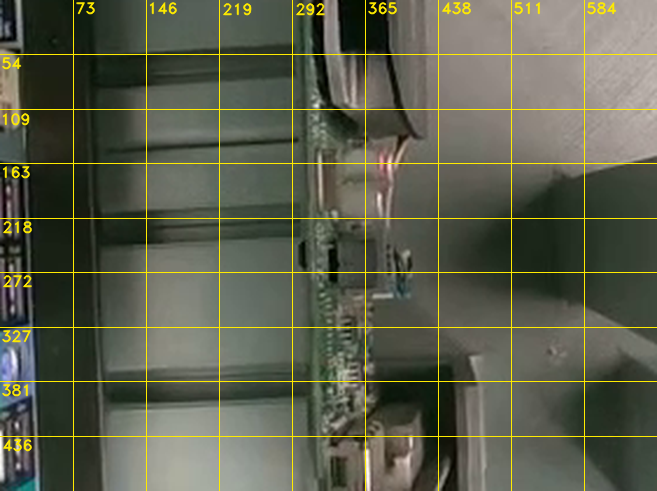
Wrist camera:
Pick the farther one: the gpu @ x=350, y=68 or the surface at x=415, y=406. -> the surface at x=415, y=406
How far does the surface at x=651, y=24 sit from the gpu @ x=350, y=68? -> 105mm
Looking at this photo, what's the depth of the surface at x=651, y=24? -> 215mm
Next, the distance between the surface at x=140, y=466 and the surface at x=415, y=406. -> 77mm
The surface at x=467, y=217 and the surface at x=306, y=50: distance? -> 87mm
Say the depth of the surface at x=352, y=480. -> 145mm
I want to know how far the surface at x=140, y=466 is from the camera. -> 234mm
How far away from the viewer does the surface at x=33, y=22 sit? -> 216mm
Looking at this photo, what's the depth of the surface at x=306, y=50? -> 146mm
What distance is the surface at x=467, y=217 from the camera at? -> 221mm
